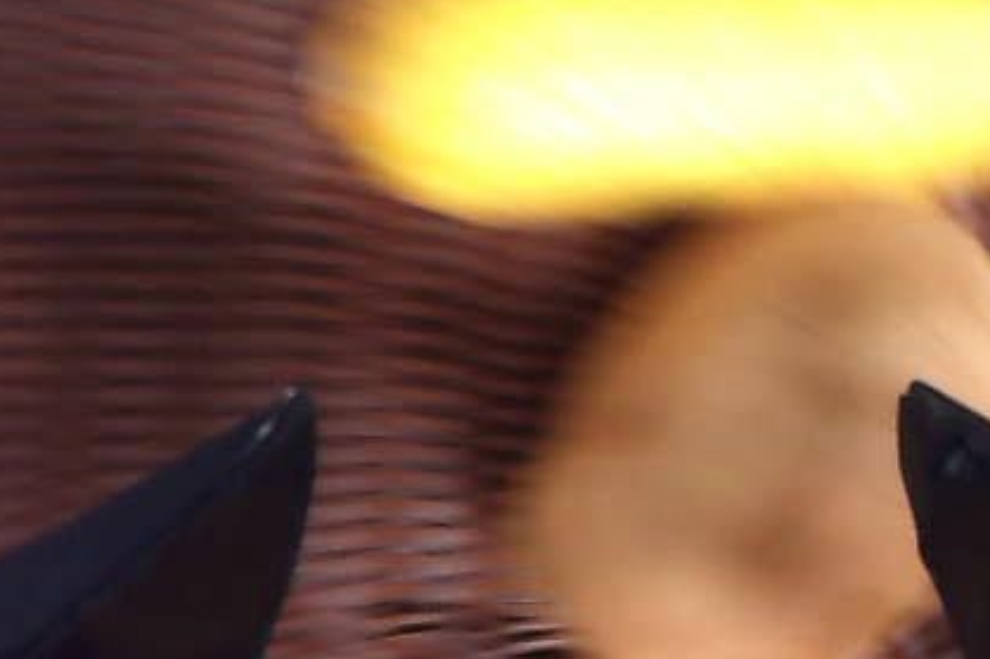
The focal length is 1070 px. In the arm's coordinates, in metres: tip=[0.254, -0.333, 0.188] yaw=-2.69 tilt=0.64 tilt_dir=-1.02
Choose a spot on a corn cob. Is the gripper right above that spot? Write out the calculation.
Corn cob: at (697, 84)
Going straight down, the gripper lands at: (630, 442)
Gap right in the image ≈ 0.013 m
Gap up in the image ≈ 0.054 m
Image right, in the arm's axes = (cos(yaw), sin(yaw)) = (cos(-2.69), sin(-2.69)) = (-0.900, -0.436)
Image up, in the arm's axes = (-sin(yaw), cos(yaw)) = (0.436, -0.900)
Move = gap right × image right + gap up × image up = 0.013 × (-0.900, -0.436) + 0.054 × (0.436, -0.900) = (0.012, -0.054) m
Goal = tip + move = (0.254, -0.333) + (0.012, -0.054) = (0.266, -0.387) m
Distance to move = √(0.012² + (-0.054)²) = 0.055 m
Lined up (within 0.02 m)? 0.055 ≥ 0.02, so no
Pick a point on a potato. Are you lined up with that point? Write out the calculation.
Potato: at (770, 453)
Going straight down, the gripper lands at: (630, 442)
Gap right in the image ≈ 0.022 m
Gap up in the image ≈ -0.002 m
Image right, in the arm's axes = (cos(yaw), sin(yaw)) = (cos(-2.69), sin(-2.69)) = (-0.900, -0.436)
Image up, in the arm's axes = (-sin(yaw), cos(yaw)) = (0.436, -0.900)
Move = gap right × image right + gap up × image up = 0.022 × (-0.900, -0.436) + (-0.002) × (0.436, -0.900) = (-0.021, -0.008) m
Goal = tip + move = (0.254, -0.333) + (-0.021, -0.008) = (0.233, -0.341) m
Distance to move = √((-0.021)² + (-0.008)²) = 0.022 m
Lined up (within 0.02 m)? 0.022 ≥ 0.02, so no
